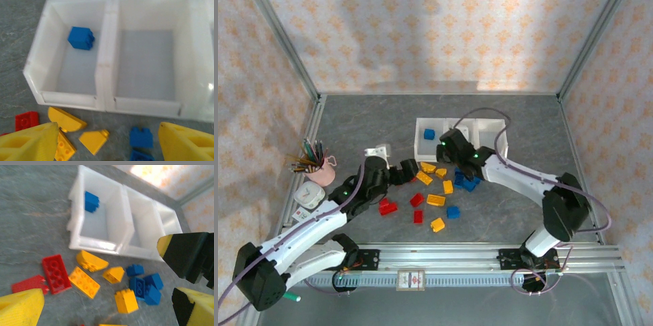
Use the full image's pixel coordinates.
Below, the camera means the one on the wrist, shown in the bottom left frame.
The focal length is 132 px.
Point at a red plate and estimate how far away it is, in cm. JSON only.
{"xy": [56, 274], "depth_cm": 23.1}
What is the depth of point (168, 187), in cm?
69.6
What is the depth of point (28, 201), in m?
0.273
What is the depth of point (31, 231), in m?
0.252
